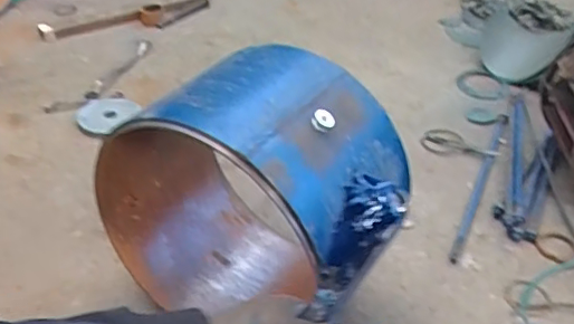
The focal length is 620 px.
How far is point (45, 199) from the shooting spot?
1.264 m

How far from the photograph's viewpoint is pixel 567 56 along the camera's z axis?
4.478 feet

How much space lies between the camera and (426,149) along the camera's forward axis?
1.462 m

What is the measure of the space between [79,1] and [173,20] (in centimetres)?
27.9

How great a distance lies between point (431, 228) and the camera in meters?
1.247

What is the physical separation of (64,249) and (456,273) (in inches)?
28.42

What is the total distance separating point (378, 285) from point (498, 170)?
0.502m

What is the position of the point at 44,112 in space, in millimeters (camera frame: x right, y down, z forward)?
(-566, -116, 1446)

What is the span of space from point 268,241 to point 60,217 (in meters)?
0.390

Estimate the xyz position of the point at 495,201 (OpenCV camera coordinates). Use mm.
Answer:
(447, 85, 1337)

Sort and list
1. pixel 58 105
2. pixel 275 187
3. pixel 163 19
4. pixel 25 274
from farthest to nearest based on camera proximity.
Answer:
pixel 163 19 → pixel 58 105 → pixel 25 274 → pixel 275 187

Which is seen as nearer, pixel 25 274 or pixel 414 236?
pixel 25 274

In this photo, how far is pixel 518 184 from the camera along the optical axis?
1.386 metres

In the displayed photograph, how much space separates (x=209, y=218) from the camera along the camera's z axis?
1115mm

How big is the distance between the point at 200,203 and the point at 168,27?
0.949m

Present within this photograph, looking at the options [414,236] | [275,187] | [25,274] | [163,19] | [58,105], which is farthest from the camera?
[163,19]

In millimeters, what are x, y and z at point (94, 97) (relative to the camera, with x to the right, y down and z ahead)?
(-469, -156, 1510)

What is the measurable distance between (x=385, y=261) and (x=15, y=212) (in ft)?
2.295

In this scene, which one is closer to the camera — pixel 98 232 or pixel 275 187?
pixel 275 187

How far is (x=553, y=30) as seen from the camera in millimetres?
2065

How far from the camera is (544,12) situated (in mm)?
2076

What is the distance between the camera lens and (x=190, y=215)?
108.7 centimetres
